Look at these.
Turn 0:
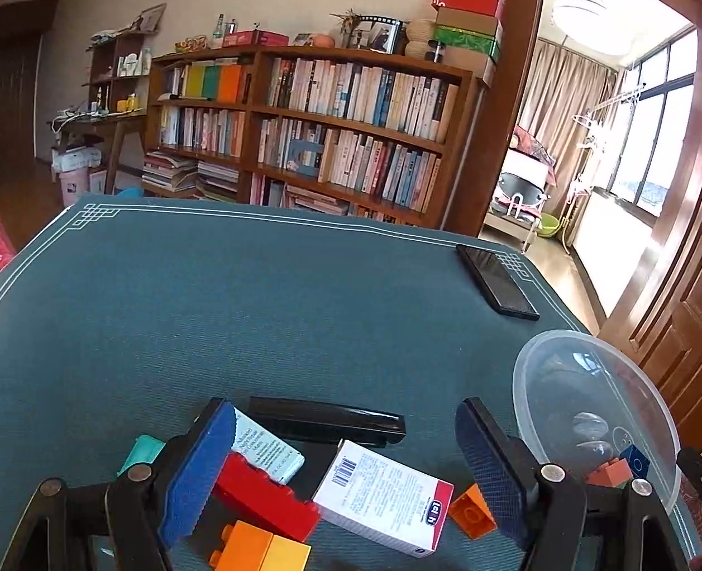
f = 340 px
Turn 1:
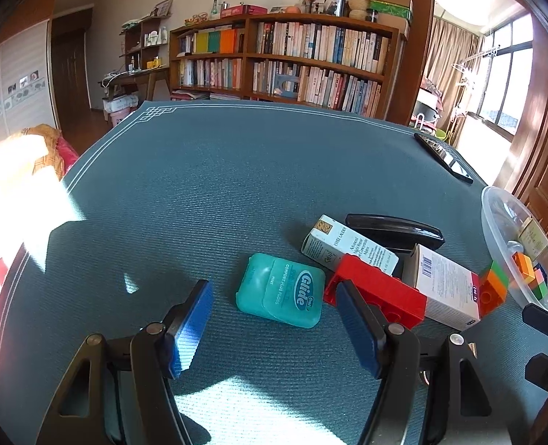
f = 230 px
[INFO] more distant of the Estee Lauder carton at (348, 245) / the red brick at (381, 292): Estee Lauder carton
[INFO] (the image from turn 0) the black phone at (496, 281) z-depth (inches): 17.5
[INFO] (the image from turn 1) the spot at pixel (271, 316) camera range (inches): 4.7
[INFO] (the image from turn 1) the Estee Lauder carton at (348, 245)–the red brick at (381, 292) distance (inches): 1.6
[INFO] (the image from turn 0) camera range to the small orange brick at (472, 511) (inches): 6.5
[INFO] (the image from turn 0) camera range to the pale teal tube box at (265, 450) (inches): 6.9
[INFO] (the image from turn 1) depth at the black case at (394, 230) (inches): 6.2
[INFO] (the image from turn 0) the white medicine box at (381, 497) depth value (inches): 6.4
